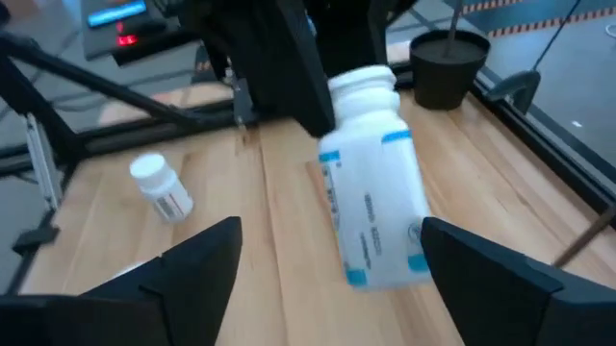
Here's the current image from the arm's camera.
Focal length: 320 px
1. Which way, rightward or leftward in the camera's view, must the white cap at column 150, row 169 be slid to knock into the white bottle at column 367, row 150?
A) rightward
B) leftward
A
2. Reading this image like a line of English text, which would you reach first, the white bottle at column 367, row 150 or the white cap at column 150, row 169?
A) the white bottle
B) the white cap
B
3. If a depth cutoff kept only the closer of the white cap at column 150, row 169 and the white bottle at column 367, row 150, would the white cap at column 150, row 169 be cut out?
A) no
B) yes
B
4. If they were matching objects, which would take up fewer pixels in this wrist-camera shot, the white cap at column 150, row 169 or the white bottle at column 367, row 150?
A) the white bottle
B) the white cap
B
